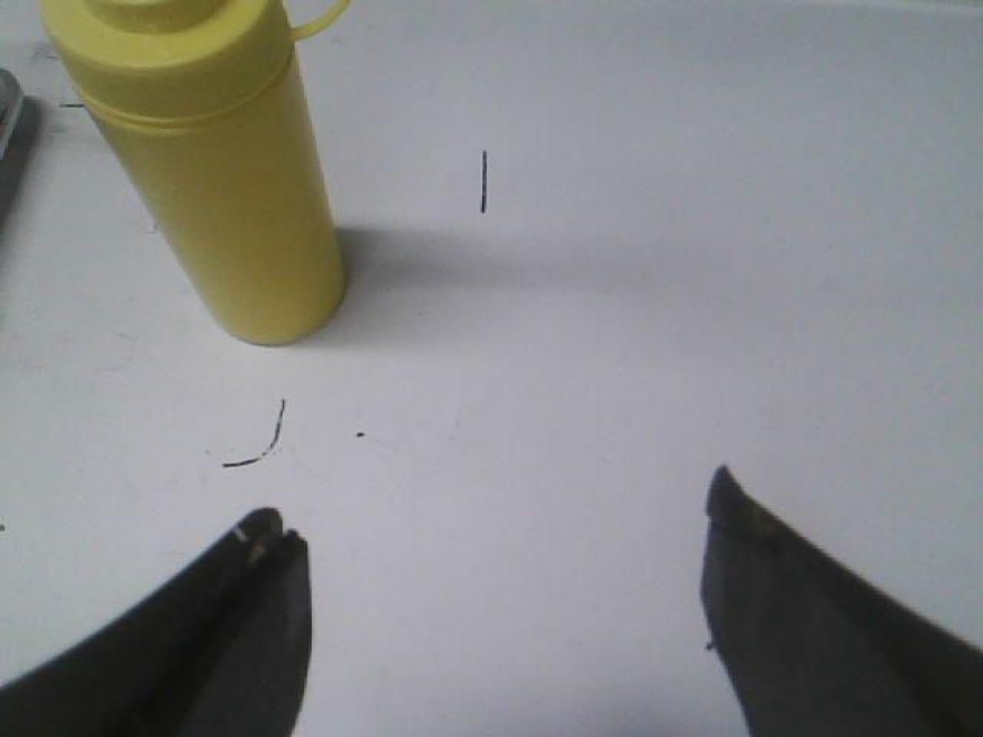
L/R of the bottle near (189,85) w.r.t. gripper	left
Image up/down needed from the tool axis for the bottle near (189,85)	up
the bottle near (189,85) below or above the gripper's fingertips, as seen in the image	above
